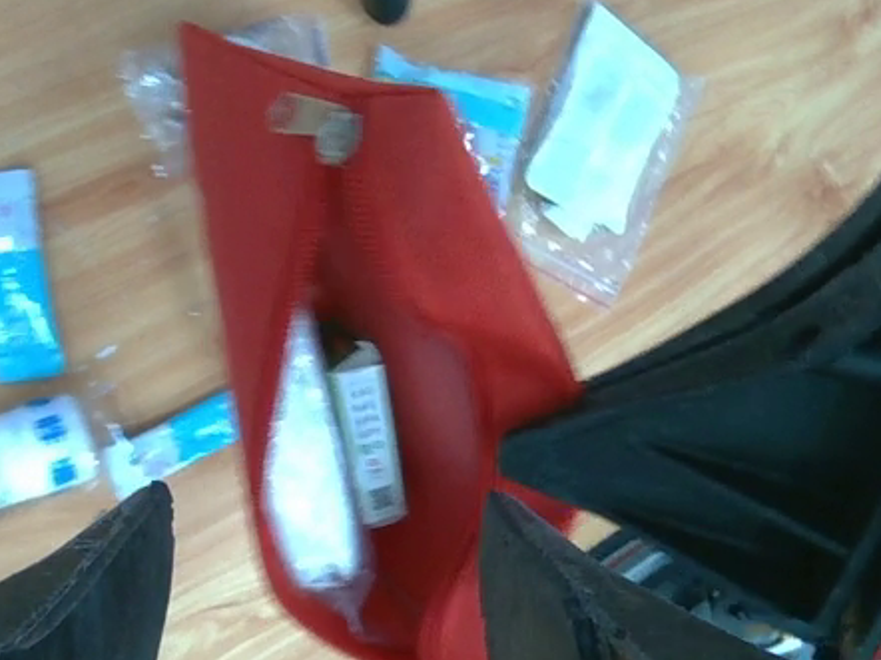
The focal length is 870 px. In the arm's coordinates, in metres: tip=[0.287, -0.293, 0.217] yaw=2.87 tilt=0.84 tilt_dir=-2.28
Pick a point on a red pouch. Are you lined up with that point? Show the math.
Red pouch: pixel (365, 238)
Going straight down, the gripper lands at: (91, 374)
Offset right in the picture: about 0.025 m
Offset up in the picture: about 0.047 m
Picture right, in the arm's axes = (cos(yaw), sin(yaw)) = (cos(2.87), sin(2.87)) = (-0.963, 0.268)
Picture up, in the arm's axes = (-sin(yaw), cos(yaw)) = (-0.268, -0.963)
Move = offset right * picture right + offset up * picture up = 0.025 * (-0.963, 0.268) + 0.047 * (-0.268, -0.963) = (-0.037, -0.039) m
Goal = tip + move = (0.287, -0.293) + (-0.037, -0.039) = (0.250, -0.332) m
Length of the move = sqrt((-0.037)^2 + (-0.039)^2) = 0.054 m
Lined up (within 0.02 m)? 0.054 >= 0.02, so no
